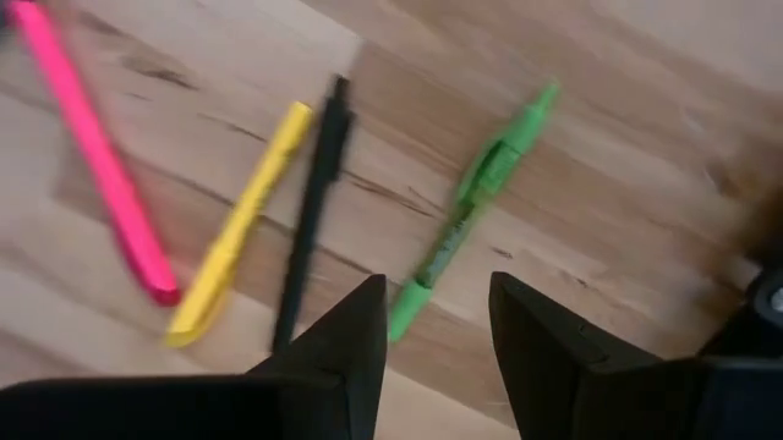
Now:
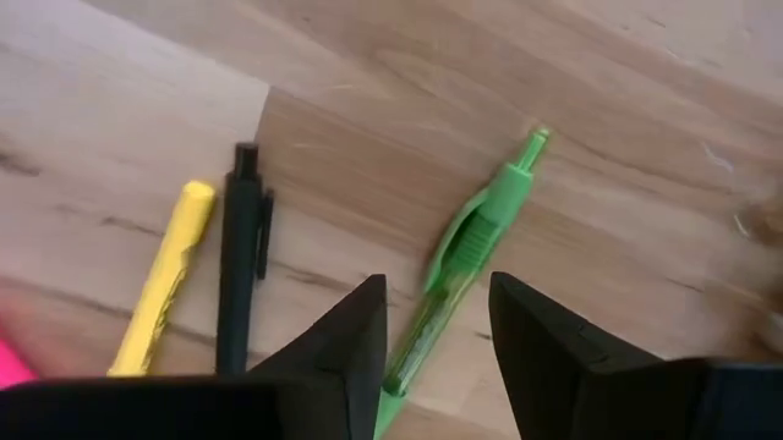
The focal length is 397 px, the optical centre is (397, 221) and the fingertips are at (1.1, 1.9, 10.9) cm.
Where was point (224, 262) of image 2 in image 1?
[309, 171]
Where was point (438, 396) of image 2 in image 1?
[455, 302]
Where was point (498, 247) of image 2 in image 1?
[512, 174]
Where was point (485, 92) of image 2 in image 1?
[513, 51]
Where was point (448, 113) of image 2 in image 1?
[484, 65]
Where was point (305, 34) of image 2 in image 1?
[391, 1]
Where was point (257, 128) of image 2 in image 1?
[350, 67]
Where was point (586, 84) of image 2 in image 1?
[590, 51]
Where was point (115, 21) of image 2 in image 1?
out of view
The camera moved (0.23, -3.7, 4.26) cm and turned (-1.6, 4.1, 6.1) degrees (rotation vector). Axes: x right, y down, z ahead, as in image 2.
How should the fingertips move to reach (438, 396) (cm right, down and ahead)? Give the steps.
In image 1: (455, 302)
Lens distortion: small
Corrected for the turn = (455, 302) rotated by (1.6, -4.1, -6.1) degrees = (434, 285)
Shift in y = 285 - 396 = -111 px
Pixels from centre = 285 - 221 = 64 px
Depth = (focal length * move down - pixels from centre * move ahead) / shift = (397 * (-3.7) - 64 * 4.26) / (-111) = (-1468.9 - 272.64) / (-111) = -1741.54 / (-111) = 15.7 cm
Right of the camera = (x - centre x) * depth / focal length = (438 - 397) * 15.7 / 397 = 1.6 cm
Down from the camera = (y - centre y) * depth / focal length = (396 - 221) * 15.7 / 397 = 6.9 cm
Offset = (right, down, depth) - fingertips = (1.6, 6.9, 15.7) - (1.1, 1.9, 10.9) = (0.5, 5.0, 4.8) cm
Is that point where the fingertips would close? no
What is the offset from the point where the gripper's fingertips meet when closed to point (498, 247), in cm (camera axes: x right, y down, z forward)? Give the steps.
In image 1: (512, 174)
Lens distortion: small
Corrected for the turn = (512, 174) rotated by (1.6, -4.1, -6.1) degrees = (476, 153)
Shift in y = 153 - 247 = -94 px
Pixels from centre = 153 - 221 = -68 px
Depth = (focal length * move down - pixels from centre * move ahead) / shift = (397 * (-3.7) - (-68) * 4.26) / (-94) = (-1468.9 - (-289.68)) / (-94) = -1179.22 / (-94) = 12.5 cm
Right of the camera = (x - centre x) * depth / focal length = (498 - 397) * 12.5 / 397 = 3.2 cm
Down from the camera = (y - centre y) * depth / focal length = (247 - 221) * 12.5 / 397 = 0.8 cm
Offset = (right, down, depth) - fingertips = (3.2, 0.8, 12.5) - (1.1, 1.9, 10.9) = (2.1, -1.1, 1.6) cm
Is that point where the fingertips would close? no
